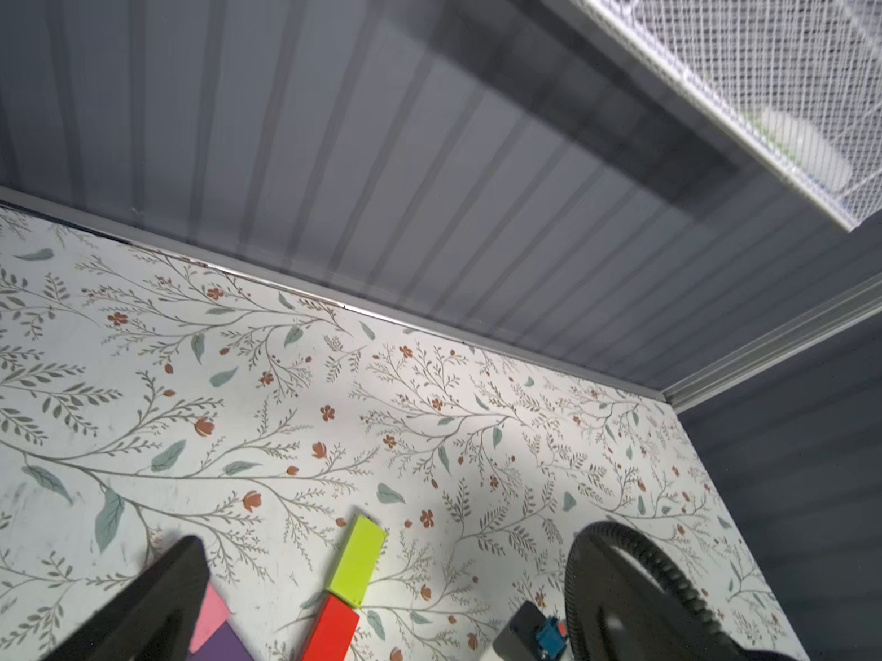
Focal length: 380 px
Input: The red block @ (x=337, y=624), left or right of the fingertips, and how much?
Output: left 37 millimetres
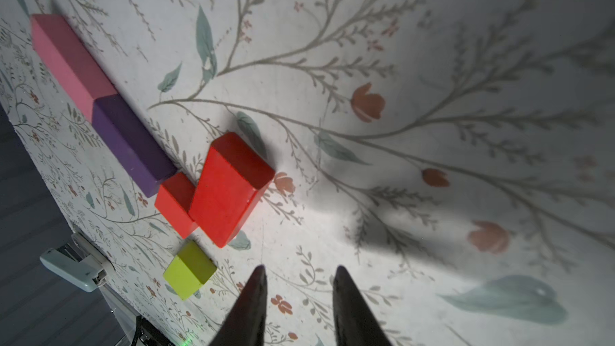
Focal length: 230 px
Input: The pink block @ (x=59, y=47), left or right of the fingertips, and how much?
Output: left 149 millimetres
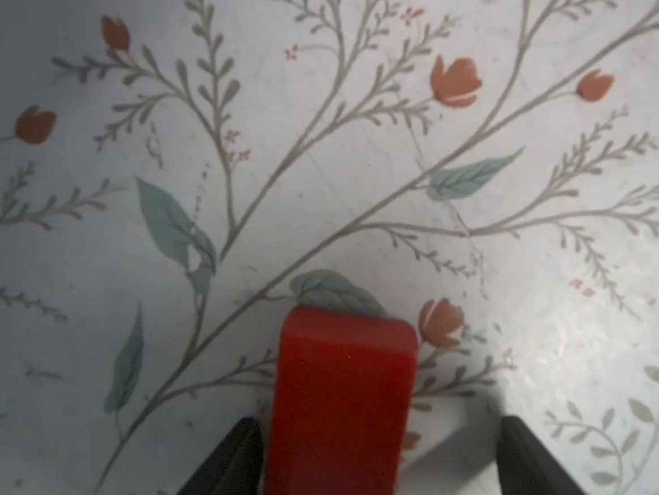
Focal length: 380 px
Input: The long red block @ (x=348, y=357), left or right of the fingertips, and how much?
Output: left 6 millimetres
